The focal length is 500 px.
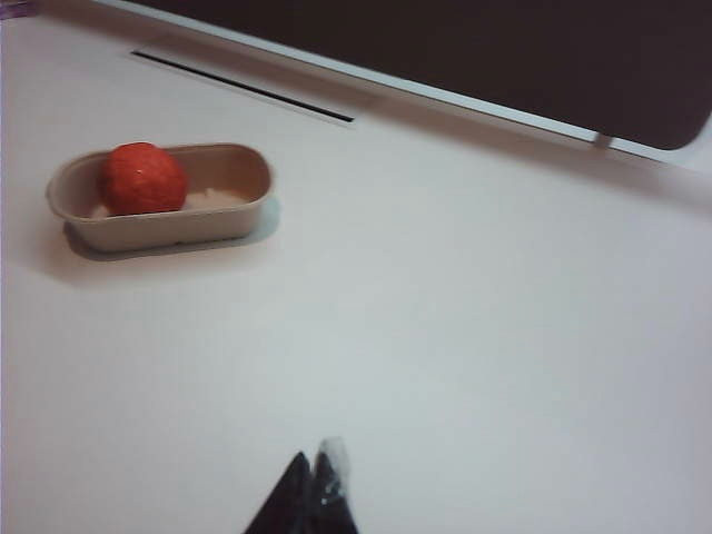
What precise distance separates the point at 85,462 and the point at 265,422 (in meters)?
0.111

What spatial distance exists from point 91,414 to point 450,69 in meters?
0.616

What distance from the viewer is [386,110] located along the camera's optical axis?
723 mm

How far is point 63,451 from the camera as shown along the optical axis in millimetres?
319

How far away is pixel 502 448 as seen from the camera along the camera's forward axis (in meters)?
0.351

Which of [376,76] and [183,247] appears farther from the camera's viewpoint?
[376,76]

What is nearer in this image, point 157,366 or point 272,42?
point 157,366

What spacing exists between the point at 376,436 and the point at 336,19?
62.0 centimetres

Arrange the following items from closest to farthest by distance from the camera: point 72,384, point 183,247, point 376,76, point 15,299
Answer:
point 72,384, point 15,299, point 183,247, point 376,76

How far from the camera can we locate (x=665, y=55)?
0.604m

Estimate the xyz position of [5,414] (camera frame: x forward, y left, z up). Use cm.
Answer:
(33.3, 23.5, -9.8)

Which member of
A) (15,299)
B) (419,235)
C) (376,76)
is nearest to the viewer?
(15,299)

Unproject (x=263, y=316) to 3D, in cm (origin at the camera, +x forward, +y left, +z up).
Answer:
(41.8, 8.2, -4.2)

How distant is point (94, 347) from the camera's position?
0.378 m

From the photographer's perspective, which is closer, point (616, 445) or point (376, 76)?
point (616, 445)

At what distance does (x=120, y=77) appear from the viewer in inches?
28.17

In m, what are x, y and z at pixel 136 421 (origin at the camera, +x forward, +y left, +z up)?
(0.339, 0.150, -0.104)

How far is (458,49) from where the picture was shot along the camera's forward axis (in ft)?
2.287

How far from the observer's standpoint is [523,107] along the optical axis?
2.333 feet

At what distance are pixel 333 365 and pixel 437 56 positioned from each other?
51.1 cm

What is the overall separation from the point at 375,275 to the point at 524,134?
0.380 m

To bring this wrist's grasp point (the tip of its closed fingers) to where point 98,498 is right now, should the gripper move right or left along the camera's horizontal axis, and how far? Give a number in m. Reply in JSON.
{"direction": "left", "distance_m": 0.147}

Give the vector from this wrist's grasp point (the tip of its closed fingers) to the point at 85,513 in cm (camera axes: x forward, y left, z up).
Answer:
(19.7, 15.1, -10.6)

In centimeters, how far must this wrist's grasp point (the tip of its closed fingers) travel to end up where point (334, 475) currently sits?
24.9

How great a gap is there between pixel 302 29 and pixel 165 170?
43.7 cm

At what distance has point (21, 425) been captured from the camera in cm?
32.8

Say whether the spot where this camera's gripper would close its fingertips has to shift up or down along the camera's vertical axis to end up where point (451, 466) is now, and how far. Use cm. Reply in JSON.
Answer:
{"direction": "down", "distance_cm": 9.7}
